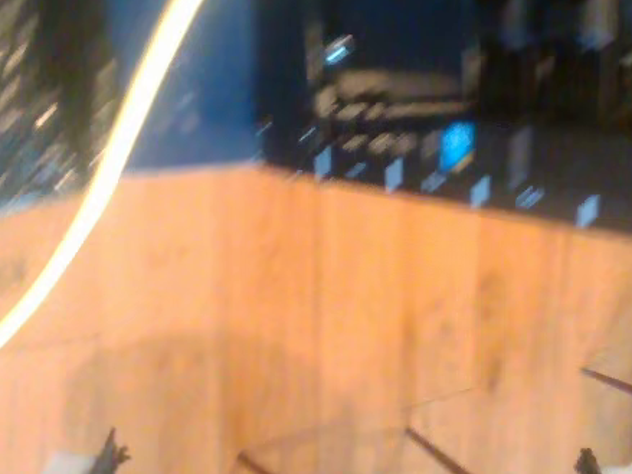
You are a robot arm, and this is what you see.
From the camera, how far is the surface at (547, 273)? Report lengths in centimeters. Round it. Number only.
122
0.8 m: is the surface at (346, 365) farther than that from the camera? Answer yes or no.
yes
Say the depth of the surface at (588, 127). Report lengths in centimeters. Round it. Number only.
26
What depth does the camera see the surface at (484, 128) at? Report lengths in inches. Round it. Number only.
11
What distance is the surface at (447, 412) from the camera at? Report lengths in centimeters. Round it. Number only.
114
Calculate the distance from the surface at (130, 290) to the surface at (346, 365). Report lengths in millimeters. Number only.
302
